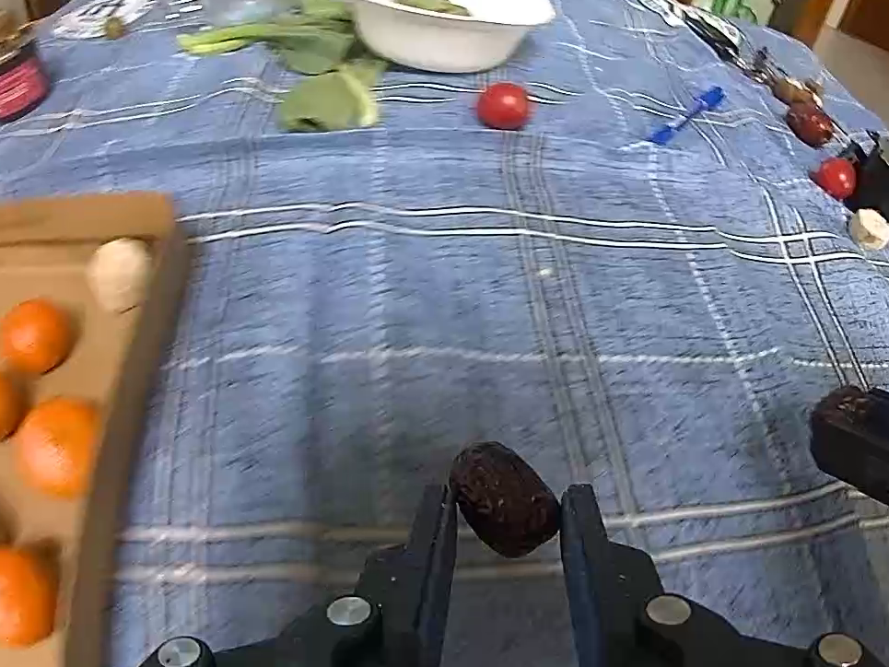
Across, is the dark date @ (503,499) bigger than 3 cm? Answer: nope
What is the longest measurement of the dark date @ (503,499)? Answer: around 2.7 cm
